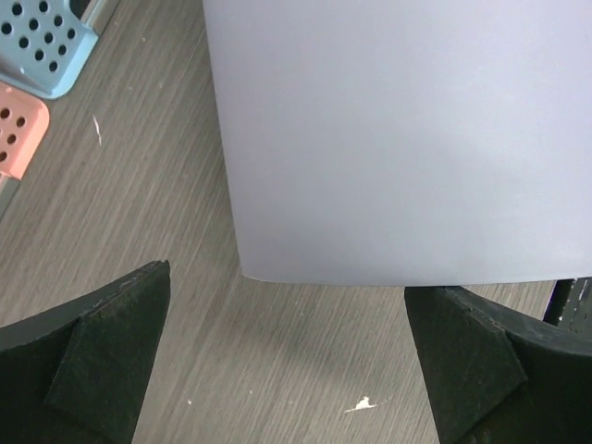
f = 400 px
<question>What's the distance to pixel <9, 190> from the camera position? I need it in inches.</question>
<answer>12</answer>
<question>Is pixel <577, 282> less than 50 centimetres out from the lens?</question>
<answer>Yep</answer>
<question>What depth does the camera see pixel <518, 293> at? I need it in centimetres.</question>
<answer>30</answer>
